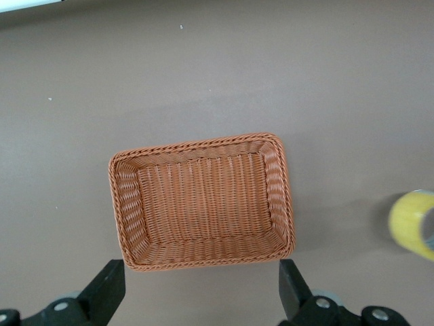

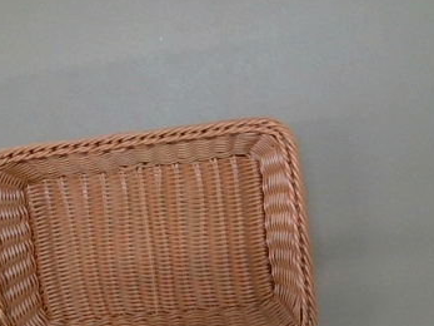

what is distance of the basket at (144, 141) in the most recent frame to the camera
Seen from the camera, the basket at (144, 141) in the most recent frame lies at a depth of 0.480 meters.

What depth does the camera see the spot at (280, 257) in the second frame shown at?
The camera's distance to the spot at (280, 257) in the second frame shown comes out to 0.523 meters.

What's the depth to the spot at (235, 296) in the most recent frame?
Seen from the camera, the spot at (235, 296) in the most recent frame lies at a depth of 0.551 meters.

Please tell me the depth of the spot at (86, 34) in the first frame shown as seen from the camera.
The camera depth at the spot at (86, 34) in the first frame shown is 0.549 meters.

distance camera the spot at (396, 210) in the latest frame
The spot at (396, 210) in the latest frame lies at roughly 0.558 meters from the camera.

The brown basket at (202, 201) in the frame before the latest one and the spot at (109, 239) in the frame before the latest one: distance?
The Euclidean distance from the brown basket at (202, 201) in the frame before the latest one to the spot at (109, 239) in the frame before the latest one measures 0.229 meters.

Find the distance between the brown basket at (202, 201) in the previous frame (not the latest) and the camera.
In camera coordinates, the brown basket at (202, 201) in the previous frame (not the latest) has a depth of 0.553 meters.

